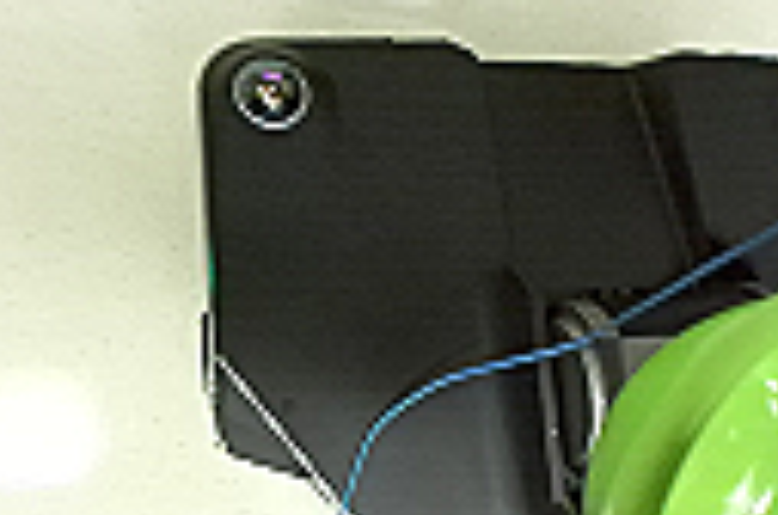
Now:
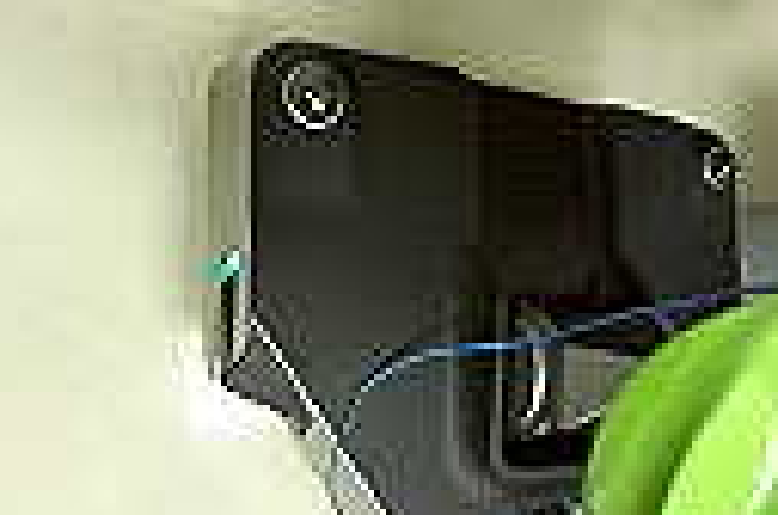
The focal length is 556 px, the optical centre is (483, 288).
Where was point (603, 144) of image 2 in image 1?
[658, 102]
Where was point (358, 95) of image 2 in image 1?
[326, 87]
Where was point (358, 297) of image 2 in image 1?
[351, 320]
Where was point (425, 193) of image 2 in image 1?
[424, 184]
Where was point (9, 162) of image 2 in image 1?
[43, 250]
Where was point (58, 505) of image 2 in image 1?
out of view
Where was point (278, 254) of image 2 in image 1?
[249, 281]
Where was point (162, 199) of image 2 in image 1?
[190, 263]
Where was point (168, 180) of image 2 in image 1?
[194, 243]
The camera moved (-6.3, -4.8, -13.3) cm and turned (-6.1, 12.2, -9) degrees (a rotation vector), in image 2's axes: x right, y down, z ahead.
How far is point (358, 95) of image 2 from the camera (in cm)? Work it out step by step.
Same point in image 1: (326, 87)
Lens distortion: small
Without the rotation = (326, 87) rotated by (6.1, -12.2, 9) degrees = (221, -39)
Shift in x = 221 - 358 = -137 px
Pixels from centre = 221 - 483 = -262 px
Depth = (focal length * move right - pixels from centre * move ahead) / shift = (556 * (-6.3) - (-262) * (-13.3)) / (-137) = (-3502.8 - 3484.6) / (-137) = -6987.4 / (-137) = 51.0 cm
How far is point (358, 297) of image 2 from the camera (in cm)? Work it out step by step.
Same point in image 1: (351, 320)
Lens distortion: small
Without the rotation = (351, 320) rotated by (6.1, -12.2, 9) degrees = (218, 228)
Shift in x = 218 - 358 = -140 px
Pixels from centre = 218 - 483 = -265 px
Depth = (focal length * move right - pixels from centre * move ahead) / shift = (556 * (-6.3) - (-265) * (-13.3)) / (-140) = (-3502.8 - 3524.5) / (-140) = -7027.3 / (-140) = 50.2 cm
